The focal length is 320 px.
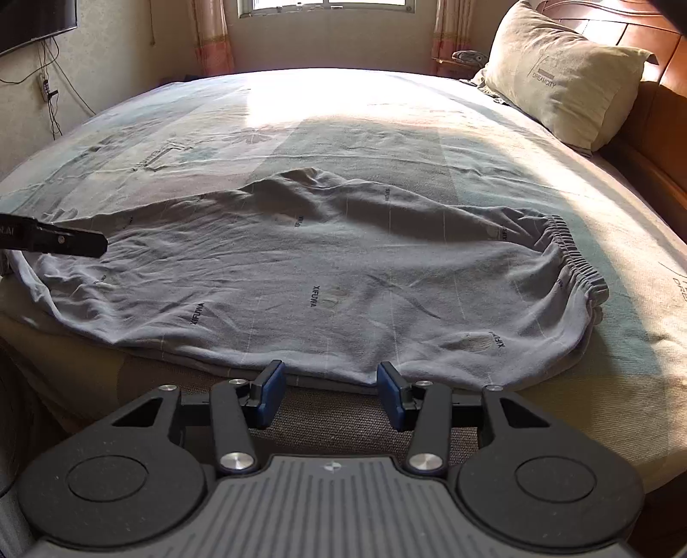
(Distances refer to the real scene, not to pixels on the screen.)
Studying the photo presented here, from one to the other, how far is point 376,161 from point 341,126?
16.5 cm

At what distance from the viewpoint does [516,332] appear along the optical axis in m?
0.19

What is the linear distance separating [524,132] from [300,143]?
50.7 cm

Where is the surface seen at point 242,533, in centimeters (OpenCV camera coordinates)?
(-1.5, 3.9, 4.0)

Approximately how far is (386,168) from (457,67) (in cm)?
168.3

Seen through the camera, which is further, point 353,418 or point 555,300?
point 555,300

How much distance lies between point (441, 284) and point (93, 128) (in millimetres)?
1204

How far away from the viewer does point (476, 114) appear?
2.015ft

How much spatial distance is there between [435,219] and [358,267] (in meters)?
0.09

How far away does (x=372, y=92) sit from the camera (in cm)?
73.5

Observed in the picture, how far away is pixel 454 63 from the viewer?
136.9cm

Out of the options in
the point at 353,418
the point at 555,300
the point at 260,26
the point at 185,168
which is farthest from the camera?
the point at 260,26

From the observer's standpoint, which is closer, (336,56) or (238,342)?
(238,342)

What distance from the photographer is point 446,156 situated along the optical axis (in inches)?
16.09

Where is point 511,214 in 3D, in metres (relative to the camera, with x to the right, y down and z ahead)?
(0.170, -0.077, 0.264)

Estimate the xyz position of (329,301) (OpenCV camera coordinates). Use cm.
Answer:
(-0.2, 0.4, 21.4)

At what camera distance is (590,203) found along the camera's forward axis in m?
0.34

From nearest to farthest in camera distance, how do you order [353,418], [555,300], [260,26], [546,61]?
[353,418] → [555,300] → [546,61] → [260,26]

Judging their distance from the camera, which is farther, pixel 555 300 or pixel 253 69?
pixel 253 69

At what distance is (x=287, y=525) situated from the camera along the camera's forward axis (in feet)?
0.14

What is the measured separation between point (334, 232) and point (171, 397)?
20.9cm

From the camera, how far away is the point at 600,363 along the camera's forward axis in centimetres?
16.7

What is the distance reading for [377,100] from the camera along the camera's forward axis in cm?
65.0
